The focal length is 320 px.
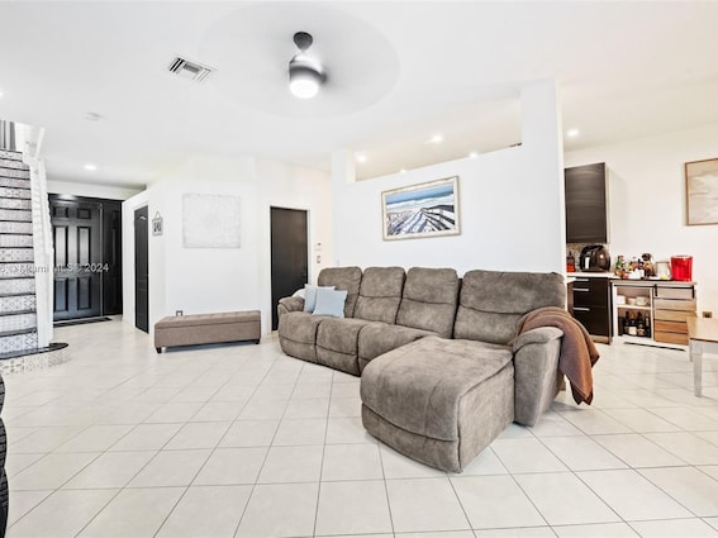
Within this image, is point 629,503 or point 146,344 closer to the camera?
point 629,503

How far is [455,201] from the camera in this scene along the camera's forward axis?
3674 millimetres

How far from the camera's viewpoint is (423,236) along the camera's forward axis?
156 inches

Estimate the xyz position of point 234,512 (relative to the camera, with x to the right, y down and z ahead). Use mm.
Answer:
(-567, 1109, 1445)

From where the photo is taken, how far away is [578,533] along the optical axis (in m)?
1.32

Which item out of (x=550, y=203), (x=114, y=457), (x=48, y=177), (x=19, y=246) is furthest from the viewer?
(x=48, y=177)

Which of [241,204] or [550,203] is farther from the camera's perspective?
[241,204]

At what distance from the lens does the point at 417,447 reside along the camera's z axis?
1770 millimetres

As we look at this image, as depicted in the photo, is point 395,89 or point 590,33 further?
point 395,89

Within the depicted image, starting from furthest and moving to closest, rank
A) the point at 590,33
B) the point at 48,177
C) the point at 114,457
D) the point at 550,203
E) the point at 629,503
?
the point at 48,177 > the point at 550,203 > the point at 590,33 > the point at 114,457 > the point at 629,503

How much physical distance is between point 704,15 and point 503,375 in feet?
9.17

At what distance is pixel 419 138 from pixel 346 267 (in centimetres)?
203

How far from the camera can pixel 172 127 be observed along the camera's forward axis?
152 inches

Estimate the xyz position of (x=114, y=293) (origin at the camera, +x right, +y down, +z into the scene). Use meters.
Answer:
(-5.16, 0.51, 6.62)

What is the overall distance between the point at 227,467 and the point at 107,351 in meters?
3.60

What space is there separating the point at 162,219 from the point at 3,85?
210 cm

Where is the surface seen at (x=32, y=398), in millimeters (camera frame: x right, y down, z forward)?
(-2808, 1109, 2682)

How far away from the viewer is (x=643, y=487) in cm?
159

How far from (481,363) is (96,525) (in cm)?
207

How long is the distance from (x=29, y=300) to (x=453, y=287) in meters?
4.89

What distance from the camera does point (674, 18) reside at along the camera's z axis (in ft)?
7.34

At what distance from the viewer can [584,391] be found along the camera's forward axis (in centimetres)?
227

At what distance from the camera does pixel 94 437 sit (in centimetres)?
208
